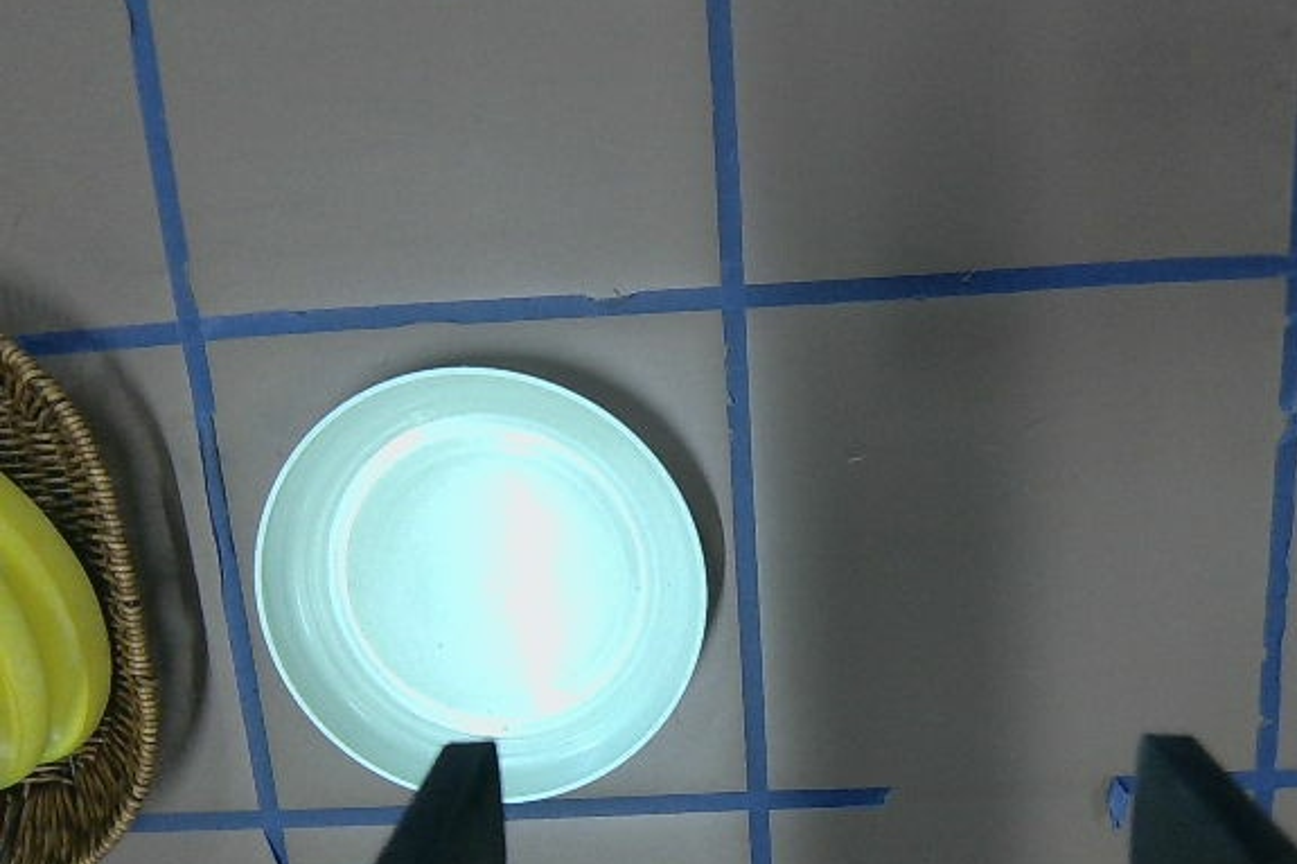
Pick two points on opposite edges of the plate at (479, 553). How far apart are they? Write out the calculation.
Real size ≈ 19.6 cm
Edge pixels: (258, 552), (703, 611)
Size in the image = sqrt((703 - 258)^2 + (611 - 552)^2) = 449 px
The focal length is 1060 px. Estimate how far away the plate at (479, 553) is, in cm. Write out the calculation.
Depth = focal length * real size / size in the image = 1060 * 19.6 / 449 = 46.3 cm
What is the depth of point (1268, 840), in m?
0.12
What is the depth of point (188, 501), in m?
0.47
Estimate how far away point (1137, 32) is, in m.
0.42
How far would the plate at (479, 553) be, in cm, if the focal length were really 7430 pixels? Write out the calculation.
Depth = focal length * real size / size in the image = 7430 * 19.6 / 449 = 324.3 cm
